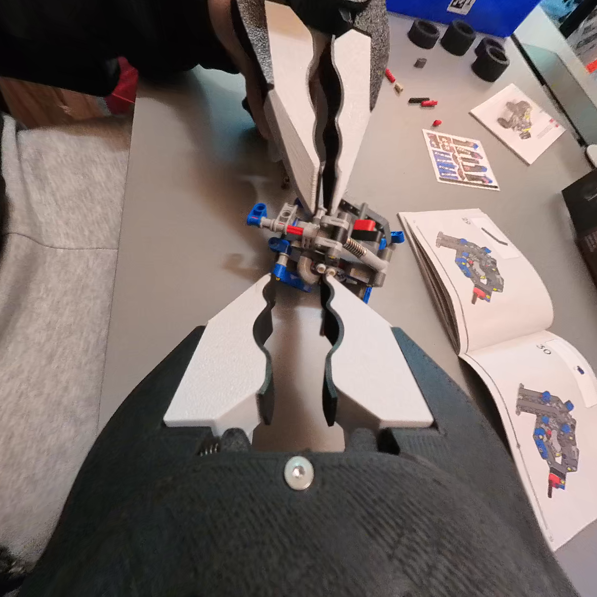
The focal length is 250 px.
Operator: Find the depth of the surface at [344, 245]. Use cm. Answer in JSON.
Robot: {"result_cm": 13.8}
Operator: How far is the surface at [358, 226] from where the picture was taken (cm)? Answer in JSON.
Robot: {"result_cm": 15.4}
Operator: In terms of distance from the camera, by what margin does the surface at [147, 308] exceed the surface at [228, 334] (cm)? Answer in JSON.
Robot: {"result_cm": 7.0}
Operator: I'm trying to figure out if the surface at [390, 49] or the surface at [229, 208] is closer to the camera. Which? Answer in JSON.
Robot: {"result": "surface at [229, 208]"}
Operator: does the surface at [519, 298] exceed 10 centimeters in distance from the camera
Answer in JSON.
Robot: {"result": true}
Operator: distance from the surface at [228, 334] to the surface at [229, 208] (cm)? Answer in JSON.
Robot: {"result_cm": 14.2}
